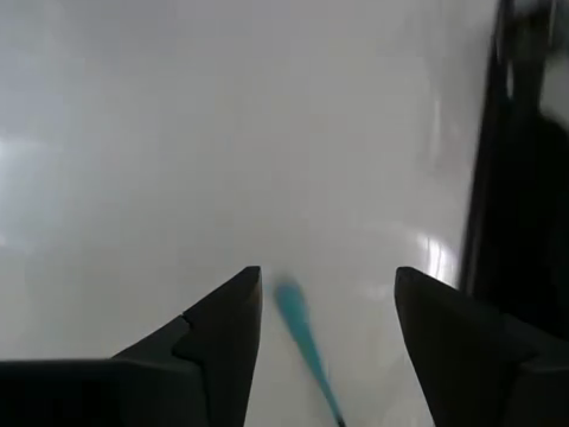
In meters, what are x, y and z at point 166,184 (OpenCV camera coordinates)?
(-0.068, -0.017, 0.225)

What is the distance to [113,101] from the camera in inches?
8.46

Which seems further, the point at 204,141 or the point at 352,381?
the point at 352,381

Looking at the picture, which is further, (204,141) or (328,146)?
(328,146)

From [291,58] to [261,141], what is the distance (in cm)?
6.2

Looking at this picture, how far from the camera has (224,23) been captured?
24.2cm

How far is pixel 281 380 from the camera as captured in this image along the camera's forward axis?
0.816ft

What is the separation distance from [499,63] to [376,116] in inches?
5.47

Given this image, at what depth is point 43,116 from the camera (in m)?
0.20

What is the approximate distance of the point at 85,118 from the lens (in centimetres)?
20.9

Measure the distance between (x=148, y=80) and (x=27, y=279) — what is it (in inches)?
4.91

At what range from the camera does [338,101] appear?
0.898 feet

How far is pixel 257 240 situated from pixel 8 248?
132 mm

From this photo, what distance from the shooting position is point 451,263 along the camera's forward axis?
313 millimetres

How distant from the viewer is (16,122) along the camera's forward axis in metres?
0.20

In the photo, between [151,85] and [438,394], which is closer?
[438,394]

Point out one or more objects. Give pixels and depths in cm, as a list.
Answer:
- black frame rail (492, 178): 33.6 cm

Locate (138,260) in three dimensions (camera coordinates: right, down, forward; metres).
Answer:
(-0.082, 0.026, 0.217)
